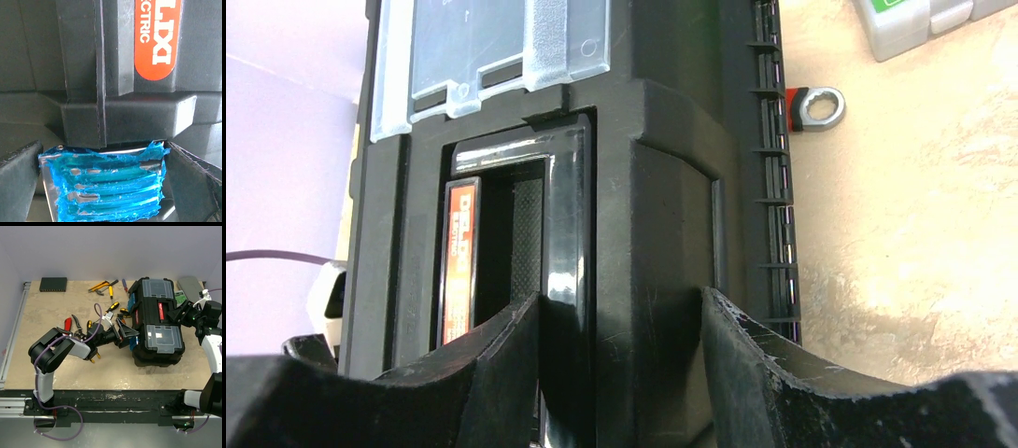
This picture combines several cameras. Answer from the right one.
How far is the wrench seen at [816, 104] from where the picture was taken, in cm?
29.6 cm
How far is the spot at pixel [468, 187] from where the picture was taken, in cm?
15.5 cm
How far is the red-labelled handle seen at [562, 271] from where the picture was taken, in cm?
13.2 cm
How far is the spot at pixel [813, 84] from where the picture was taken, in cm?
29.9 cm
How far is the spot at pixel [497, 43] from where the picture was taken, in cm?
15.6 cm
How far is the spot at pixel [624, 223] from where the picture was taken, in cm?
12.3 cm
